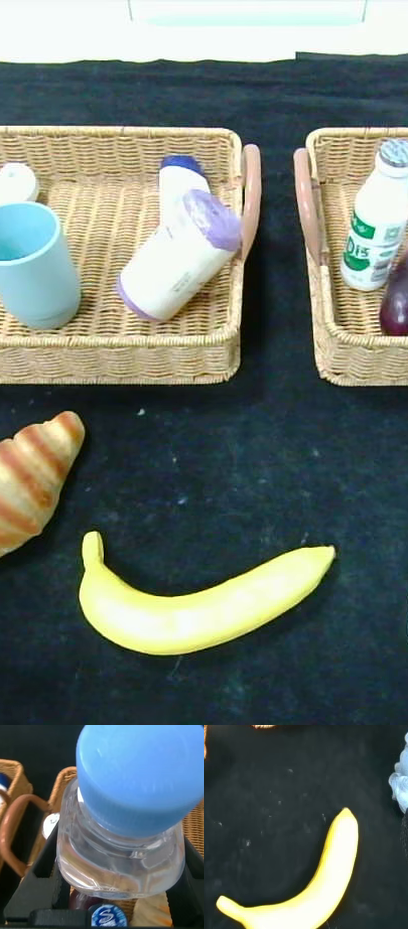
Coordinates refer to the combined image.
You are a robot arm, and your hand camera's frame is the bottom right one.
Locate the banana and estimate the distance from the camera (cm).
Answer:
[307, 897], 30.3 cm

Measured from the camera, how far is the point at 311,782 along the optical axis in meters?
0.41

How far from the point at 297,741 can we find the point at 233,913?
0.811 feet

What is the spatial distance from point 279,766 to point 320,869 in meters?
0.15

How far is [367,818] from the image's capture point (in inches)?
16.09

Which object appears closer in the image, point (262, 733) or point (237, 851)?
point (237, 851)

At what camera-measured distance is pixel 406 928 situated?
0.35m

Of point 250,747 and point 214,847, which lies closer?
point 214,847

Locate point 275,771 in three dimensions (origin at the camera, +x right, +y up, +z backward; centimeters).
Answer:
(-3.9, 6.8, -39.8)

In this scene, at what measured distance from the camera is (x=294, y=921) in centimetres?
28.6

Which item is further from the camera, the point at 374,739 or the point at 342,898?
the point at 374,739

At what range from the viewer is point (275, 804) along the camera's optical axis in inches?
14.79

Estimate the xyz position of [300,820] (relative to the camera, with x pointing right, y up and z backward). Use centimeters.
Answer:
(-0.8, 0.7, -37.6)

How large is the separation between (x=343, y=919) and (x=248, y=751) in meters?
0.23

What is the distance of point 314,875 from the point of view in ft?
1.14

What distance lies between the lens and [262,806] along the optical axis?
36.8 centimetres

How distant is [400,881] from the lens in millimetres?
379
